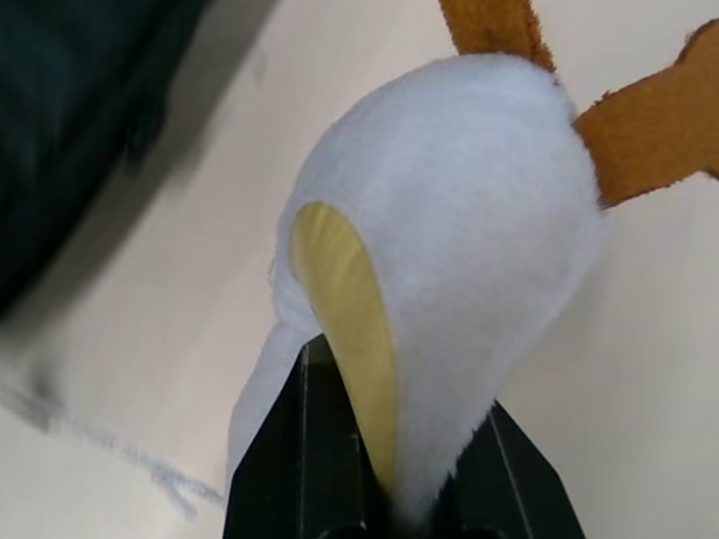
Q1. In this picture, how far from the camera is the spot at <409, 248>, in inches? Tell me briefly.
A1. 2.5 inches or so.

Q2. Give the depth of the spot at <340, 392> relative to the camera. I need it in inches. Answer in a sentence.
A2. Its depth is about 2.7 inches.

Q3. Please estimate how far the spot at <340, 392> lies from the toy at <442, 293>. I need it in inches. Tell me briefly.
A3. About 0.7 inches.

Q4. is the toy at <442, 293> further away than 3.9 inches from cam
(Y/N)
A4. N

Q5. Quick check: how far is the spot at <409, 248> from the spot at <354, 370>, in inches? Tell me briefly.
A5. Approximately 0.6 inches.

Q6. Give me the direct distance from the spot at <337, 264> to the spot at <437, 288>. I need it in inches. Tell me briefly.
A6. About 0.4 inches apart.

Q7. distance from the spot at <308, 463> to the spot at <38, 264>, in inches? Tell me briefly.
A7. ~4.6 inches

